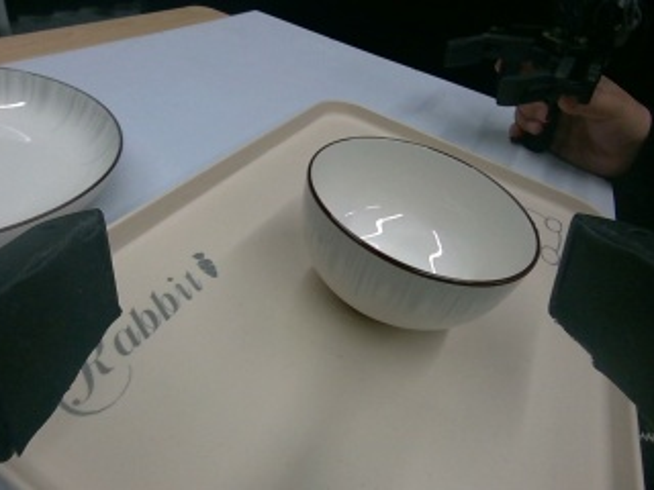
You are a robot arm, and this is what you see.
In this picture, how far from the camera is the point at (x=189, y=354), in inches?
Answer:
7.4 inches.
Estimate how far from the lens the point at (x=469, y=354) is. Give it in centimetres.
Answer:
22.9 centimetres.
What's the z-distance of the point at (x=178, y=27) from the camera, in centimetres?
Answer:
55.0 centimetres.
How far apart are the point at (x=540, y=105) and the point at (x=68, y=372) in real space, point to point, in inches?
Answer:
18.0 inches.
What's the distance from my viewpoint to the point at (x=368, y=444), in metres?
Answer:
0.178 metres.
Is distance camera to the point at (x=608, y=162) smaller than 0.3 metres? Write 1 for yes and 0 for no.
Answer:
0
